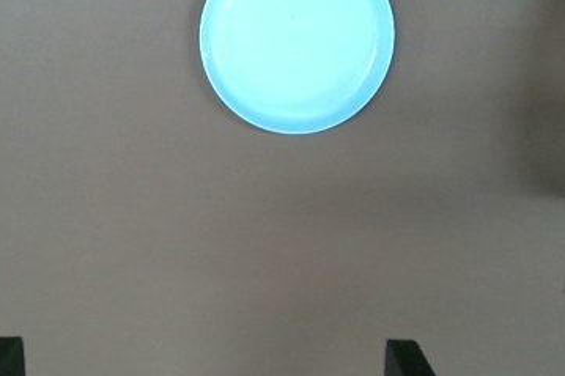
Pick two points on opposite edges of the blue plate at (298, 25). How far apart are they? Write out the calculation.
Real span ≈ 18.5 cm
Edge pixels: (200, 35), (394, 35)
Apparent span = 394 − 200 = 194 px
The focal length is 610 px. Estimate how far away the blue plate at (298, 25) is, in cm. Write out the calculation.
Depth = focal length × real span ÷ apparent span = 610 × 18.5 ÷ 194 = 58.2 cm
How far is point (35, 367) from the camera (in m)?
0.670
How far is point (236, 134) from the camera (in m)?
0.619
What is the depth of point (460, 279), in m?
0.648
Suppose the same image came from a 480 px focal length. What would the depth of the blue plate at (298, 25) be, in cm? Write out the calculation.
Depth = focal length × real span ÷ apparent span = 480 × 18.5 ÷ 194 = 45.8 cm
